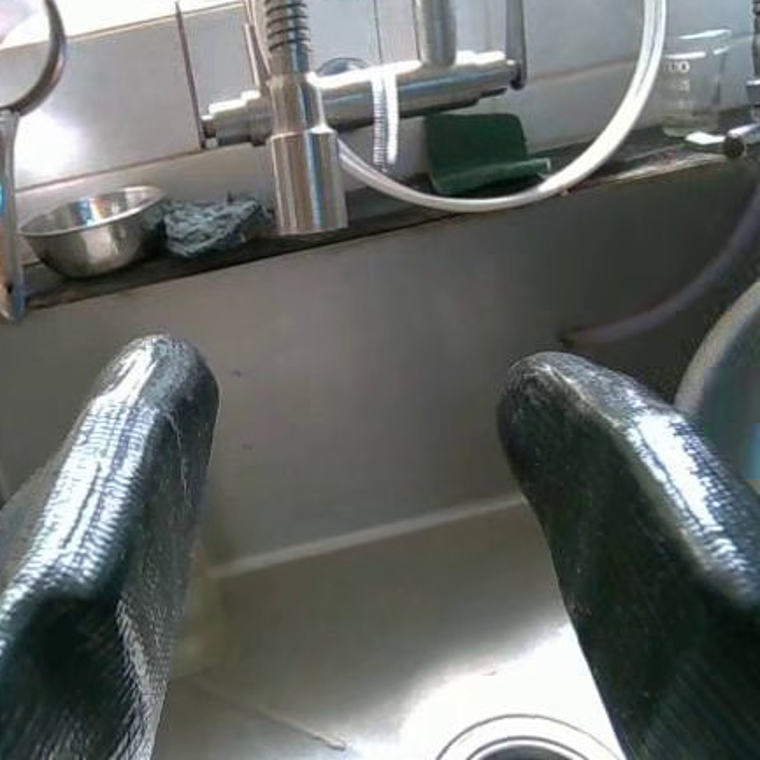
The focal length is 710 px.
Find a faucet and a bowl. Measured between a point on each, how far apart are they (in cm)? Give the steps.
Faucet: at (297, 111), depth ≈ 22.7 cm
Bowl: at (97, 234), depth ≈ 39.9 cm
Gap across the image ≈ 11.9 cm
Depth gap = 39.9 − 22.7 = 17.2 cm
Straight-line distance = √(gap across the image² + depth gap²) = √(11.9² + 17.2²) = 20.9 cm
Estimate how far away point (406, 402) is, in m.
0.470
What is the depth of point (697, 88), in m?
0.445
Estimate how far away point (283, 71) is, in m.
0.226
